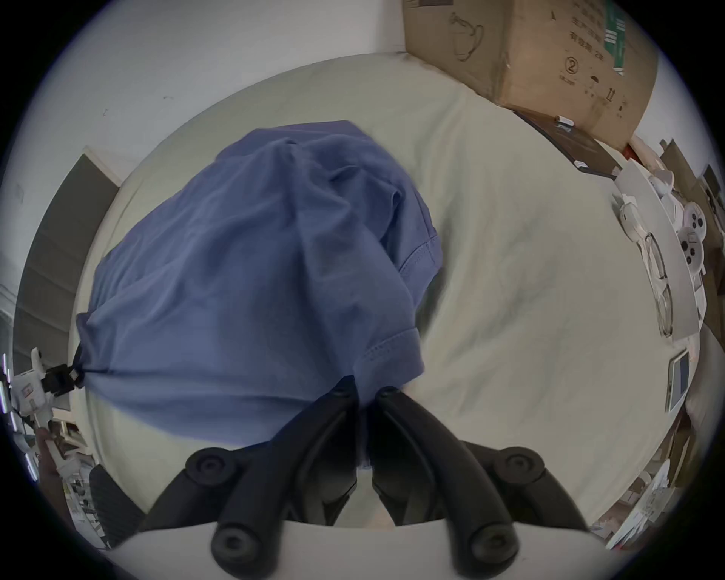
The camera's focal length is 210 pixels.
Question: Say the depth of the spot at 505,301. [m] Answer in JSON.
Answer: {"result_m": 0.118}

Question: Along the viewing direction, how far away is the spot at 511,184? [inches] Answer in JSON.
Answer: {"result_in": 5.9}

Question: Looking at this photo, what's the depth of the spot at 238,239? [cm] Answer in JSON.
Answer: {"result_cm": 15.9}

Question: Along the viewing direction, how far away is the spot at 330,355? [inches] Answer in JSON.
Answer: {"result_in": 5.0}

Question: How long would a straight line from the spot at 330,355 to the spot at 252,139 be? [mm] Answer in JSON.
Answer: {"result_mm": 272}

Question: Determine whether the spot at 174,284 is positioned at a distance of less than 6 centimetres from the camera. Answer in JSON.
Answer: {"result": false}

